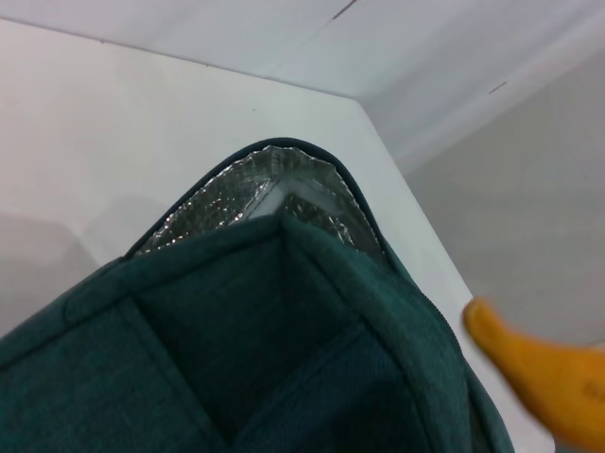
Q1. How much farther from the camera is the surface at 514,248 than the surface at 267,77?
A1. 0.95 m

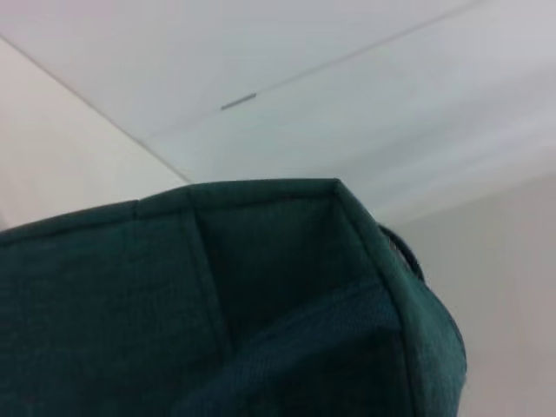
Q2. How much farther from the camera is the surface at 535,393 than the surface at 209,32?
A2. 1.04 m

